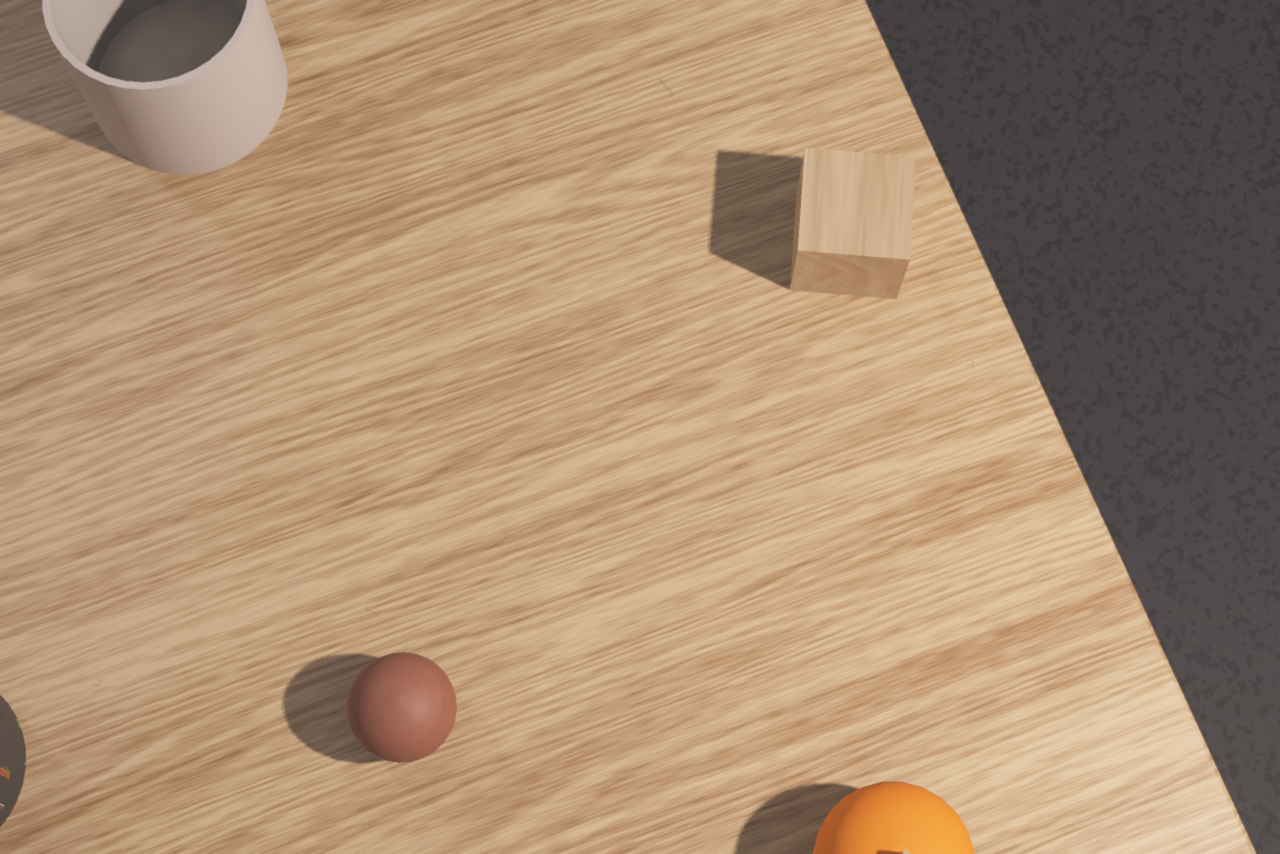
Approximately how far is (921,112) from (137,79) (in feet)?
3.064

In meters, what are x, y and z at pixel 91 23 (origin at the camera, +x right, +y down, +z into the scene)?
(-0.232, -0.171, 0.903)

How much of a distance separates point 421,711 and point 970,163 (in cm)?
103.2

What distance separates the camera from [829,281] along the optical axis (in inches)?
34.89

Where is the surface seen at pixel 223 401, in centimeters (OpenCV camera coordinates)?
(-17.2, -1.1, 88.4)

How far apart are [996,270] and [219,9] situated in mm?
897

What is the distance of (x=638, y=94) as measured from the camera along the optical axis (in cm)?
92.6

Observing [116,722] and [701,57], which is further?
[701,57]

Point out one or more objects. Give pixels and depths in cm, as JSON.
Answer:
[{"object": "ball", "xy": [401, 707], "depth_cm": 80.5}]

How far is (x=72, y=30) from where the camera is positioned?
2.893ft

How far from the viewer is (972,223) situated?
170.8 centimetres

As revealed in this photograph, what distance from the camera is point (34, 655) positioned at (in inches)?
33.56

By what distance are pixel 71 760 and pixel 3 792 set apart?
0.116 ft

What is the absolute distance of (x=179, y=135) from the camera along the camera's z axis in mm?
877

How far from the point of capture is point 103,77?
837 millimetres

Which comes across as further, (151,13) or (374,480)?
(151,13)

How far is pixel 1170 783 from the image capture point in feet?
2.754

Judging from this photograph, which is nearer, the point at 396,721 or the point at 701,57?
the point at 396,721
